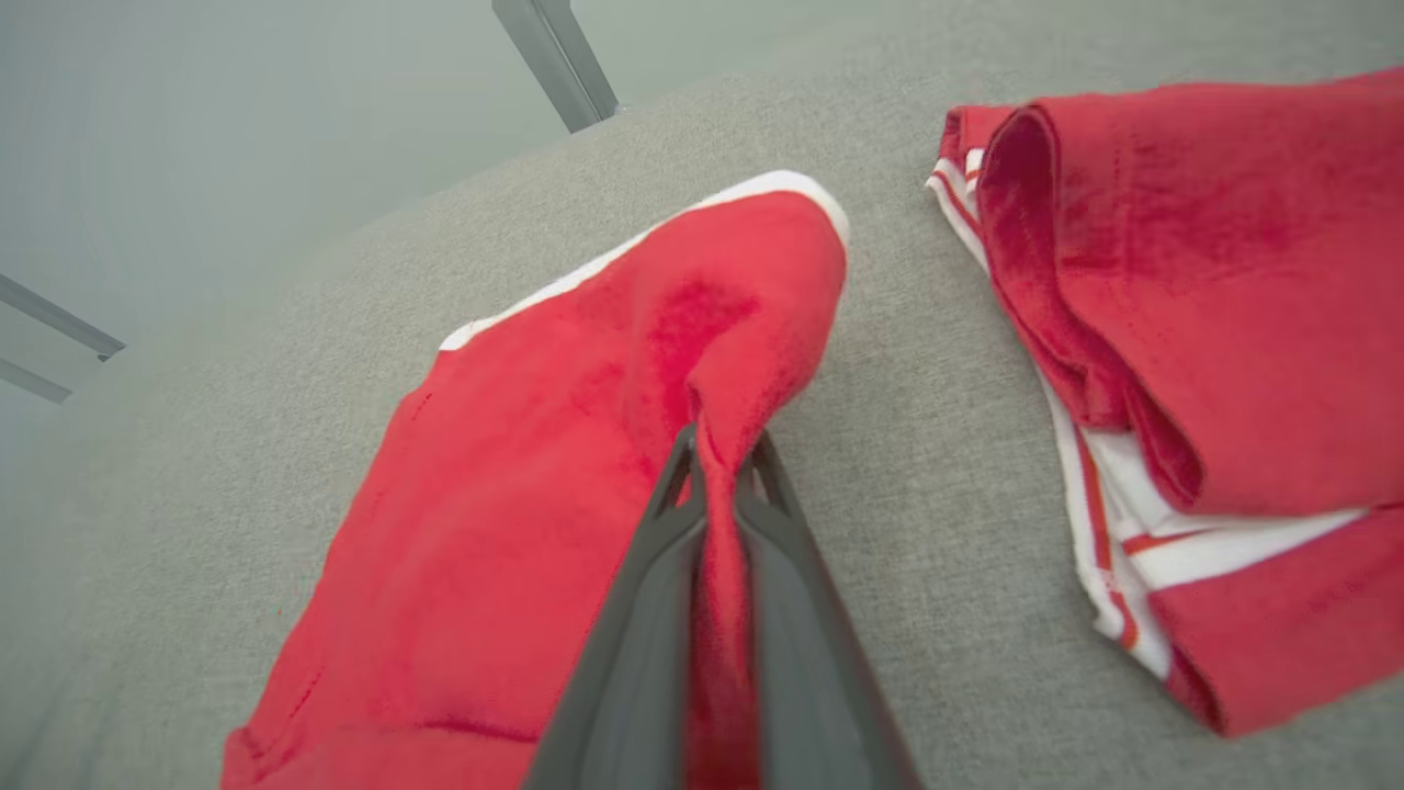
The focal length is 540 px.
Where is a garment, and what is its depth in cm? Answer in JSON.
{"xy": [1172, 215], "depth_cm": 13.2}
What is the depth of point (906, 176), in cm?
21.6
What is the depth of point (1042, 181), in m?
0.149
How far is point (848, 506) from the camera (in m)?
0.155
